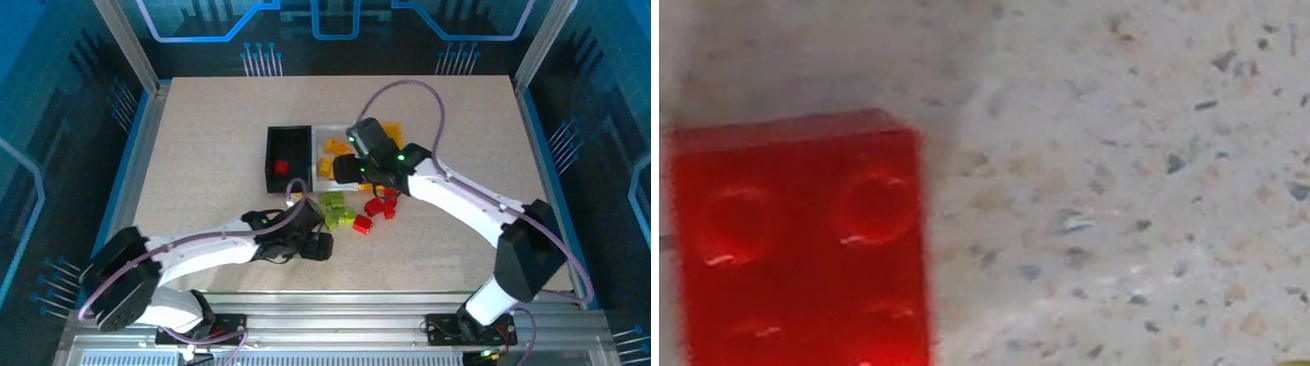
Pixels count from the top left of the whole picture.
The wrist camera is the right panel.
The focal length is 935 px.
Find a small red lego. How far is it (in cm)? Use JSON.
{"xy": [801, 255], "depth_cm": 11.0}
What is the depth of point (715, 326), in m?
0.110
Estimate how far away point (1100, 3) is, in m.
0.140
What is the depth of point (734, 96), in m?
0.129
